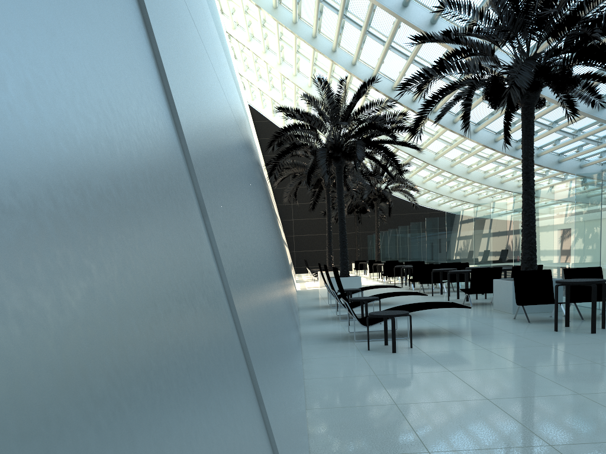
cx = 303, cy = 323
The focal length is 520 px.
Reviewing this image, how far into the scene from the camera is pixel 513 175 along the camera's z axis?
2634cm

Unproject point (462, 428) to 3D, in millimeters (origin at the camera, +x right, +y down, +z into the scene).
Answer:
(1199, 797, 3878)

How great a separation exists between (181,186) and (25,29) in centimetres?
90

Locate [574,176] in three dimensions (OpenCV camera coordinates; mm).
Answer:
(12612, -6800, 23929)

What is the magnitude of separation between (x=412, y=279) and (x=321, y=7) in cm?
1066

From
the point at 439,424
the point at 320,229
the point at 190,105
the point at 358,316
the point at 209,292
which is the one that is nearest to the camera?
the point at 209,292

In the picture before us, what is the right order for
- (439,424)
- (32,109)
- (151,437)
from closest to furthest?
1. (32,109)
2. (151,437)
3. (439,424)

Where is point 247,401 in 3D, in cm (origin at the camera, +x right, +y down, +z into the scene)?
(-19, 26, 173)

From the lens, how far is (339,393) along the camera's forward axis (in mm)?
5046

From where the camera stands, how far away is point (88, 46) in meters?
1.03

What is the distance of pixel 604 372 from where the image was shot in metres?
5.33

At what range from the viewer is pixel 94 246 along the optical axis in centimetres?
77

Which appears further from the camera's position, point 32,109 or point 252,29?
point 252,29

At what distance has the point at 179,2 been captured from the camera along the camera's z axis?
10.6 ft

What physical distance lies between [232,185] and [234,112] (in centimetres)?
417

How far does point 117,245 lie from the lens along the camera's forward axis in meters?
0.87

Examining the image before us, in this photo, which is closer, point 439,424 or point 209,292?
point 209,292

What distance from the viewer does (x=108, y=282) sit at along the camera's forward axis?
783 mm

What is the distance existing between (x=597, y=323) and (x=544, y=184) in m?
22.3

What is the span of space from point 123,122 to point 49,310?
2.32ft

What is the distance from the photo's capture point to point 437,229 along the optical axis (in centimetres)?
2119

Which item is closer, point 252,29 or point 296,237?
point 252,29

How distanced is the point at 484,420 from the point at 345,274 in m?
12.4
